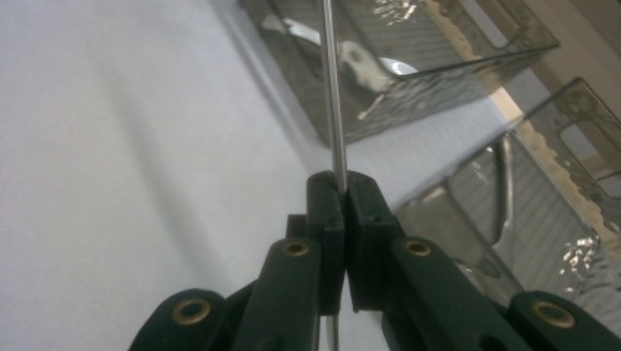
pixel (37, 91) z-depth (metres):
0.16
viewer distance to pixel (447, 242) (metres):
0.15
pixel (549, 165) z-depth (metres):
0.33
